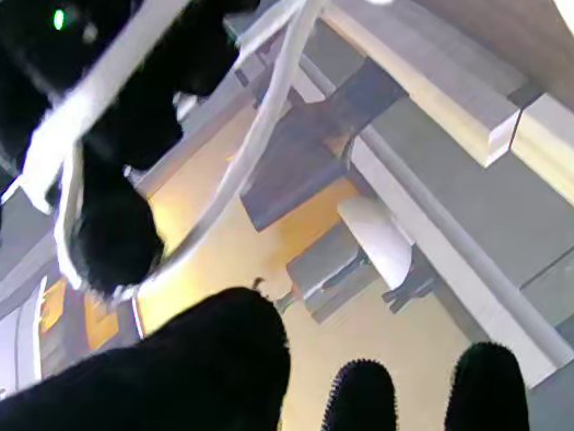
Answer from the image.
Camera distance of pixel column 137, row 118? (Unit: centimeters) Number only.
15.2
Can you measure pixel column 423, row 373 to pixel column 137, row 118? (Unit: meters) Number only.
0.376
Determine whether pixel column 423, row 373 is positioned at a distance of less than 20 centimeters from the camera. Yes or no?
no
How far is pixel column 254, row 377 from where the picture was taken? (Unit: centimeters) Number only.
7.6
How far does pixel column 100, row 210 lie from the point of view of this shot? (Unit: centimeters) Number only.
14.7
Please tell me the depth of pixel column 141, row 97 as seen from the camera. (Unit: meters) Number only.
0.151
